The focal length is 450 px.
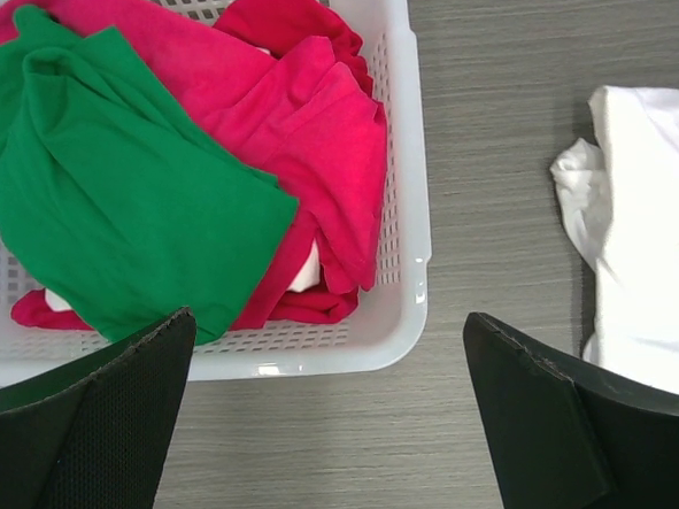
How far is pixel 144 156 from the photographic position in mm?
265

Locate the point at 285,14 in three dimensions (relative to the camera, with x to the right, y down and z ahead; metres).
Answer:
(-0.036, -0.158, 0.299)

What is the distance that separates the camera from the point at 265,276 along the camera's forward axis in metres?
0.302

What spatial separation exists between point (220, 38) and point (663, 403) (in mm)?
316

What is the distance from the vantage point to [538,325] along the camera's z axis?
0.353 meters

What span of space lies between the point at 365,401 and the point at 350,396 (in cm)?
1.2

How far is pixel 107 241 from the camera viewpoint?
0.290m

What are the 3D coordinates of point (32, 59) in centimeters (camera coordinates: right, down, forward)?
(-17.1, -10.9, 25.3)

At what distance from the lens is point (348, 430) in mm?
357

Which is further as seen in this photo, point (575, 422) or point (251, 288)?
point (251, 288)

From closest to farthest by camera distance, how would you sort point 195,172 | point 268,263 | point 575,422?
point 575,422
point 195,172
point 268,263

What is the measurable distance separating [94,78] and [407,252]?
0.212 m

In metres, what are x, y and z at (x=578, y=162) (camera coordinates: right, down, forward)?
(0.179, -0.069, 0.335)

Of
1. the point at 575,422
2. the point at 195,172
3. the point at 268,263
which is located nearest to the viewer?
the point at 575,422

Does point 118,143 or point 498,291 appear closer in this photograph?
point 118,143

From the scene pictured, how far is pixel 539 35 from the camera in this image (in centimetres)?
37.6

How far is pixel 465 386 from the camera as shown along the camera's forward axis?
0.353m

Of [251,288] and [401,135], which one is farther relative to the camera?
[251,288]

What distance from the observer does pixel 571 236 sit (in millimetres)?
354

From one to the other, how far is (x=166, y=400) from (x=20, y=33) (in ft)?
0.941

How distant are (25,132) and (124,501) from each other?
265 mm

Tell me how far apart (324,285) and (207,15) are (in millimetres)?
208

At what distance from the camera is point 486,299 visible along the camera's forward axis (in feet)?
1.175
